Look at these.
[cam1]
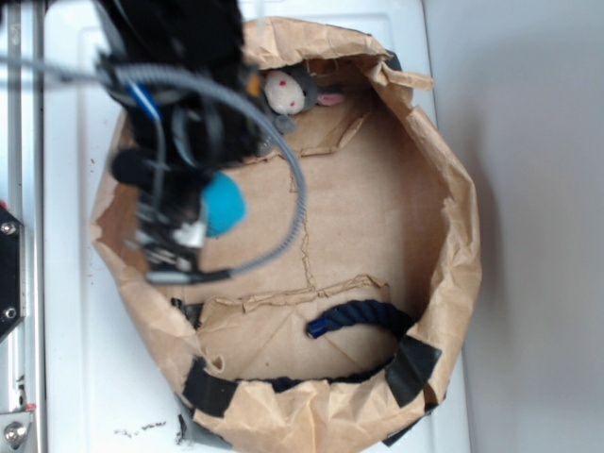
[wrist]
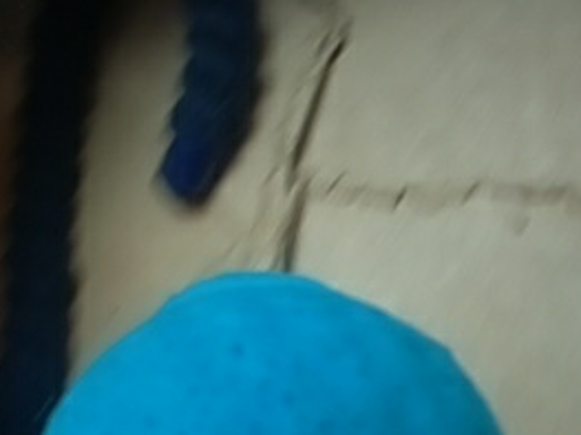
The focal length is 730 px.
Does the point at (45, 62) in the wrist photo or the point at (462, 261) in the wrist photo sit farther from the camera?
The point at (45, 62) in the wrist photo.
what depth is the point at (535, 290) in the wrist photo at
15.9 centimetres.
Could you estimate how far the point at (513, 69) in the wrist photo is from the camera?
16.9 centimetres.
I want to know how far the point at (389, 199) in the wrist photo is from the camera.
17.2 centimetres.
